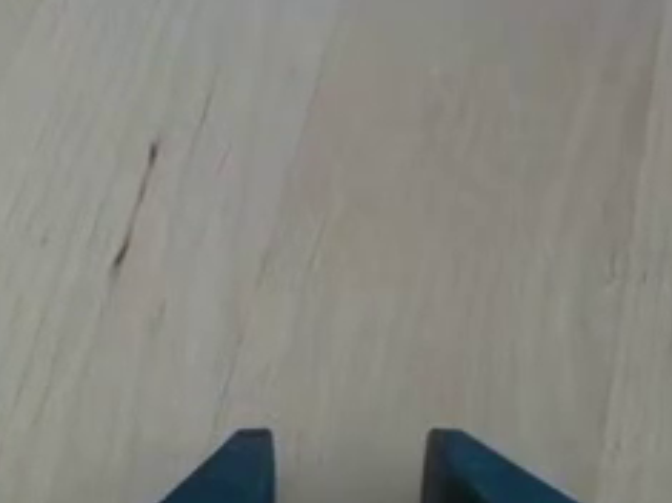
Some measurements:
1. Is point (x=307, y=212) less than 5 cm out from the lens?
No
2. Give me the range from the camera to point (x=444, y=210).
12.9 cm
3. Please report the distance between the lens and point (x=670, y=330).
12.2 cm
4. depth from camera for point (x=67, y=124)
13.4 cm
